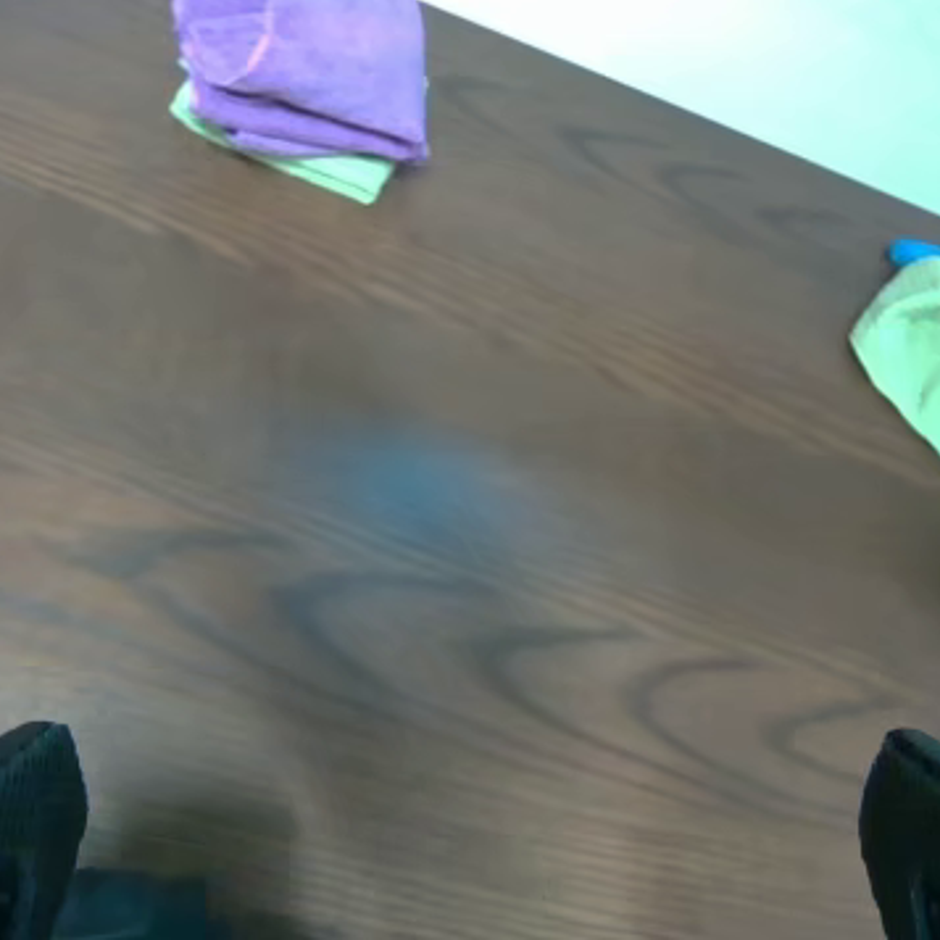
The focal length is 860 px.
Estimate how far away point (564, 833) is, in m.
0.45
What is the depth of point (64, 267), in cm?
51.5
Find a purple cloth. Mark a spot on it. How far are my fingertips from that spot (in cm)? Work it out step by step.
Where the fingertips would meet: at (456, 770), depth ≈ 9.5 cm
Purple cloth: at (304, 59), depth ≈ 51.7 cm
Forward = object depth - fingertip depth = 51.7 - 9.5 = 42.2 cm
Right of the fingertips ≈ -9.7 cm
Down from the fingertips ≈ -28.2 cm
Total distance = sqrt(forward^2 + right^2 + down^2) = sqrt(42.2^2 + (-9.7)^2 + (-28.2)^2) = 51.7 cm
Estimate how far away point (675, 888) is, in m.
0.46
